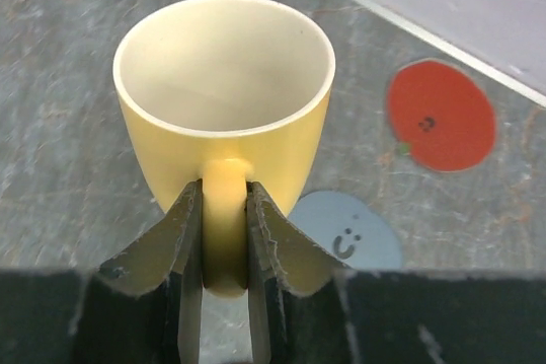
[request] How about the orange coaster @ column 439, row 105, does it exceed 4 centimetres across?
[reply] Yes
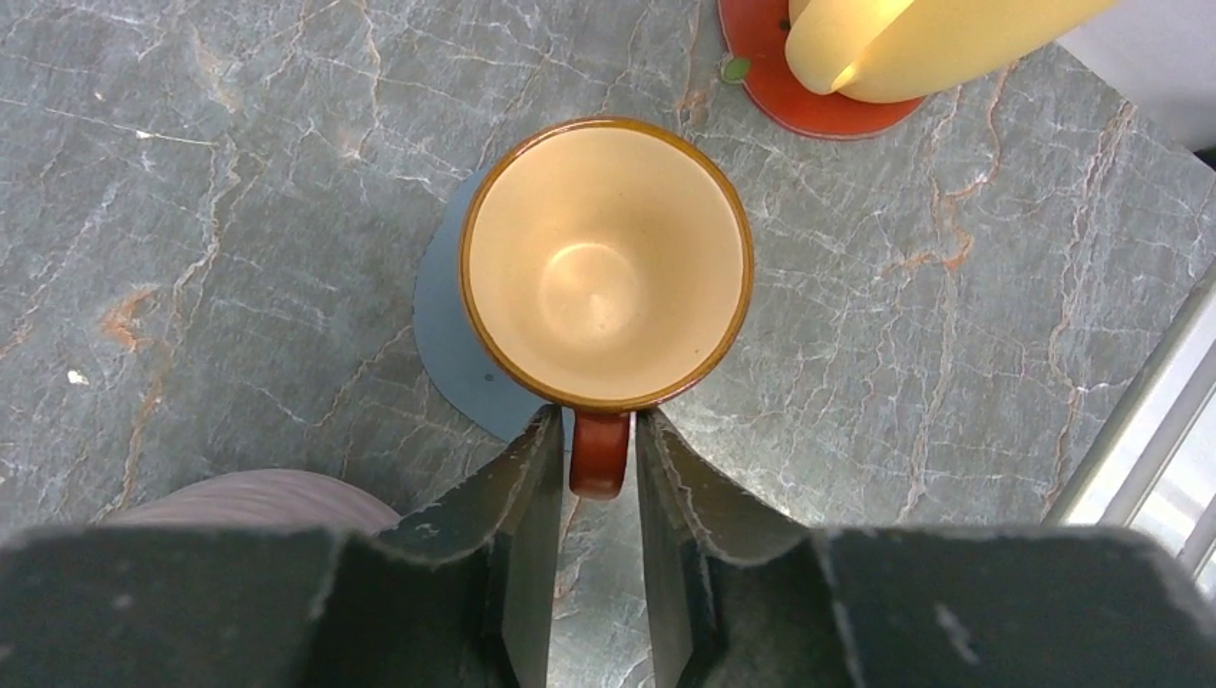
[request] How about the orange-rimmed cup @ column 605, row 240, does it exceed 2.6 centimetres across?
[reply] Yes
